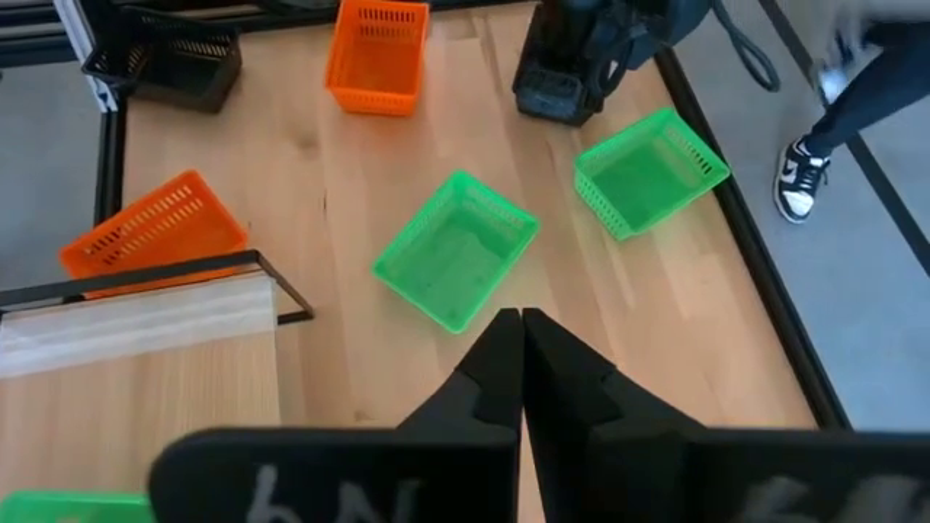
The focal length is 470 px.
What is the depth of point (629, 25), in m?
0.393
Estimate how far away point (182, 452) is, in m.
0.034
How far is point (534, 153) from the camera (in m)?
0.604
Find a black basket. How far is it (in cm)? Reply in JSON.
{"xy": [166, 58], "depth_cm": 62.1}
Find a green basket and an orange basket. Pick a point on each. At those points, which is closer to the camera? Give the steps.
Green basket: pixel (443, 263), depth ~ 54.2 cm
Orange basket: pixel (379, 41), depth ~ 65.8 cm
Compare the depths: 54.2 < 65.8
Answer: green basket
